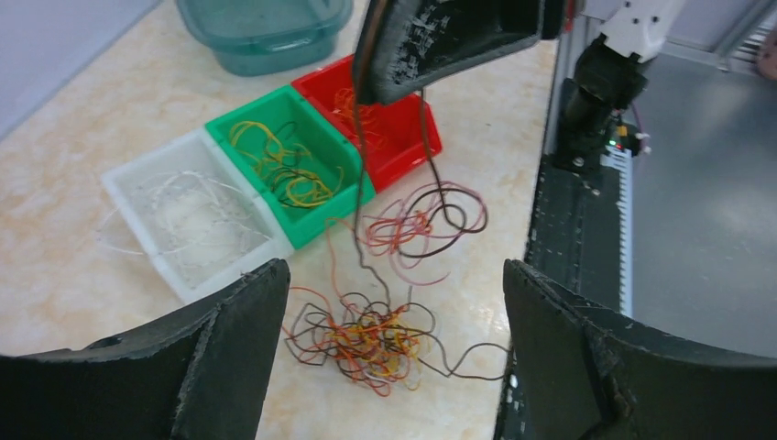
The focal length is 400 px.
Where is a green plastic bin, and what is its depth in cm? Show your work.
Pixel: (281, 109)
Edge pixels: (253, 101), (339, 218)
Size in pixels = √((339 − 253)² + (218 − 101)²) = 145 px
Actual size ≈ 18.2 cm
Depth = focal length × actual size ÷ size in pixels = 400 × 18.2 ÷ 145 = 50.2 cm
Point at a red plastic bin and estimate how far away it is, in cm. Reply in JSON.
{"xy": [324, 86], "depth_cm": 54.1}
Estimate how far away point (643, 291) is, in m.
0.48
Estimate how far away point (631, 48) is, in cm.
46.9
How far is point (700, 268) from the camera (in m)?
0.51
